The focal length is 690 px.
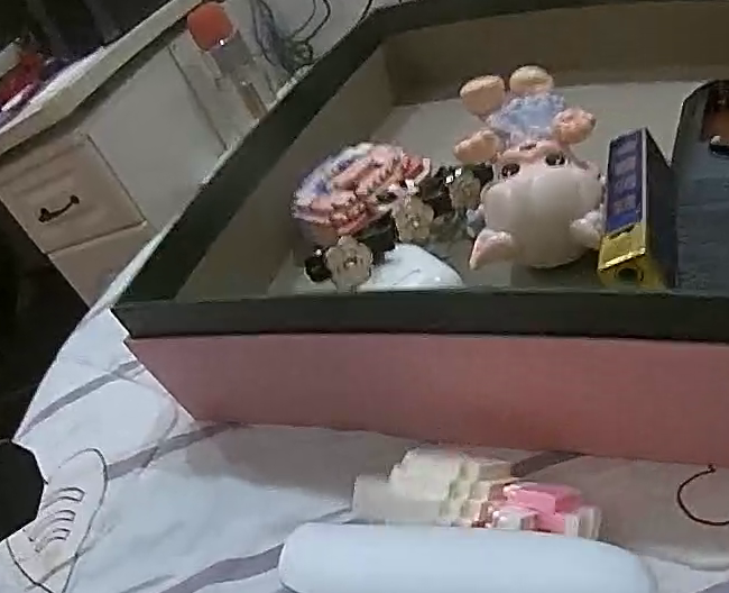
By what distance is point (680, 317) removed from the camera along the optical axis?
0.437 feet

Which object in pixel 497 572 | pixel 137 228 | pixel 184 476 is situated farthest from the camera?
pixel 137 228

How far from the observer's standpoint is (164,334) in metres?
0.226

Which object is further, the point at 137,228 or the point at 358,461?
the point at 137,228

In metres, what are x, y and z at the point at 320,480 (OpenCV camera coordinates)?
(-0.015, 0.056, 0.210)

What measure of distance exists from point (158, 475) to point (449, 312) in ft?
0.461

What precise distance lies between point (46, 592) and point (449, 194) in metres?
0.213

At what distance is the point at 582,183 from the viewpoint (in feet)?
0.697

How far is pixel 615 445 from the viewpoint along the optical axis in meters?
0.169

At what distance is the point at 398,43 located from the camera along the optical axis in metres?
0.371

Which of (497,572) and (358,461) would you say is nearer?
(497,572)

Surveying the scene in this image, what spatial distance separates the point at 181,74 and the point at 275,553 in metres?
1.125

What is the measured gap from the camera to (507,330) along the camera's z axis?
0.158m

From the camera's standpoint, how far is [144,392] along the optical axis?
28.7cm

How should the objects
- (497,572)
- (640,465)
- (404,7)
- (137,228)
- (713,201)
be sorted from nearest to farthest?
(497,572)
(640,465)
(713,201)
(404,7)
(137,228)

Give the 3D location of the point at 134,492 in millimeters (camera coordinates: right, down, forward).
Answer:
(-89, 68, 244)

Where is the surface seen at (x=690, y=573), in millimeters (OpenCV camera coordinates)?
(76, 64, 140)

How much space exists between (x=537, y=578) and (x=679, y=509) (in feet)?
0.308

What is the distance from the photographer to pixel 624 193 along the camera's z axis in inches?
7.98

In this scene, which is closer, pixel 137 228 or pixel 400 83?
pixel 400 83

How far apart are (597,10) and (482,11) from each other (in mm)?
59

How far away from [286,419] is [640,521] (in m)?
0.121

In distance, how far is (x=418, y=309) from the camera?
0.167 m
